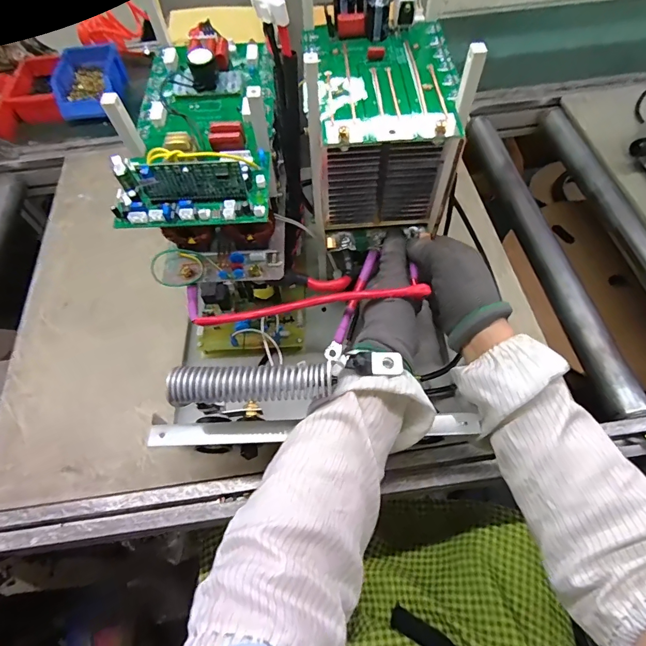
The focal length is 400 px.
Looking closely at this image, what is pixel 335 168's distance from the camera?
38.6cm

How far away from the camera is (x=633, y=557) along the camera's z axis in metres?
0.289

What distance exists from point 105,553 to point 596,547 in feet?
2.389

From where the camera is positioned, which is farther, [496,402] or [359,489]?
[496,402]

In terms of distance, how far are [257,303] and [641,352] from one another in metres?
0.691

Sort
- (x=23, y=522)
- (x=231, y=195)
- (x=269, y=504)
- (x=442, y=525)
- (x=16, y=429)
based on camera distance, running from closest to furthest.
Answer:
(x=269, y=504) → (x=231, y=195) → (x=23, y=522) → (x=16, y=429) → (x=442, y=525)

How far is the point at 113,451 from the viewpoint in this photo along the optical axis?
0.470 metres

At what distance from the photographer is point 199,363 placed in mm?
498

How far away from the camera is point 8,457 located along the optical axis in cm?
46.3

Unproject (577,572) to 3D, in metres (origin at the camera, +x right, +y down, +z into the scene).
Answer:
(0.190, 0.187, 0.299)

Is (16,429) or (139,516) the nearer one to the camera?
(139,516)

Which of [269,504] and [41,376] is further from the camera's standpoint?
[41,376]

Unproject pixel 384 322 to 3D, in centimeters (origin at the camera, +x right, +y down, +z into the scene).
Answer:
(5.7, -0.1, 37.2)

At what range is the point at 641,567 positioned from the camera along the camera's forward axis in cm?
27.7

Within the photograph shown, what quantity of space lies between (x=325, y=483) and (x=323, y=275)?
0.973ft

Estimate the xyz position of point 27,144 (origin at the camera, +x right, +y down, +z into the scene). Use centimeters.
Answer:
(-53.7, -32.4, 72.8)

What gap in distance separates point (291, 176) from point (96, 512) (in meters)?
0.410

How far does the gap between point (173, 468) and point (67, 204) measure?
0.479 metres

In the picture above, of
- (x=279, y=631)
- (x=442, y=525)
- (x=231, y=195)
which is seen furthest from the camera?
(x=442, y=525)

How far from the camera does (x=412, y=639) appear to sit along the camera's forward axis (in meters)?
0.467

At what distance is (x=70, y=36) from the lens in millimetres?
881

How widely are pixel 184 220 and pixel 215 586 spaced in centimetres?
25.9

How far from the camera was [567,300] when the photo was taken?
0.562 meters
